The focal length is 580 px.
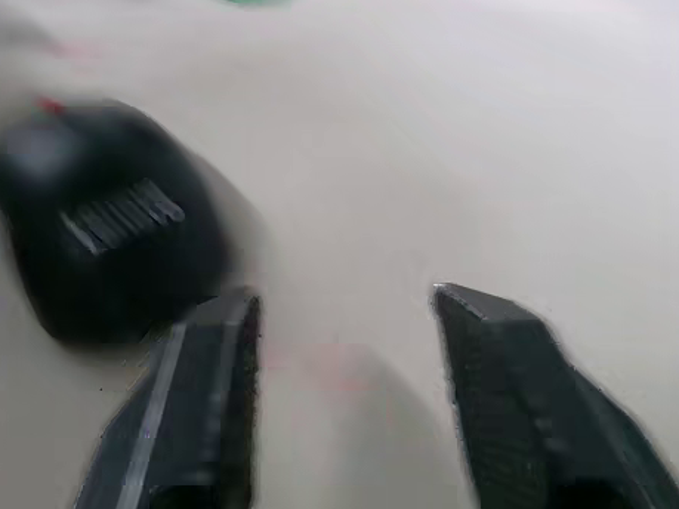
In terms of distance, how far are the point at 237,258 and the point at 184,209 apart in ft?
0.097

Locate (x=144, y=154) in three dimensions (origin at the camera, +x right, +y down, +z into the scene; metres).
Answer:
(-0.061, -0.031, 0.176)

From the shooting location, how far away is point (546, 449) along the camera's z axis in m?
0.062

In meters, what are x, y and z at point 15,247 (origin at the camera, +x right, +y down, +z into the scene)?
(-0.095, -0.002, 0.163)

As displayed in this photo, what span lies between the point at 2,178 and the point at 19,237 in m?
0.025

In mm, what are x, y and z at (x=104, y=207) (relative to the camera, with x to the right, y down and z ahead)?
(-66, -13, 158)

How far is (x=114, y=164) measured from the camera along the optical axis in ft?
0.554

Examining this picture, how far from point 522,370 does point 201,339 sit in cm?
3.9

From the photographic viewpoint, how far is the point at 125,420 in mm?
62

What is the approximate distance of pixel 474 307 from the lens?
8.6 cm

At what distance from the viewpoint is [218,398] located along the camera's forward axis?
0.064 meters

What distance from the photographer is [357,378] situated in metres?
0.141

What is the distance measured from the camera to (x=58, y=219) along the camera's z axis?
6.07 inches

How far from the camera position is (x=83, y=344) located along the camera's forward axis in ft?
0.498

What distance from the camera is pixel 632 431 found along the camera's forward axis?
6.5cm

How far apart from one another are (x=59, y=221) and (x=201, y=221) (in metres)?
0.039
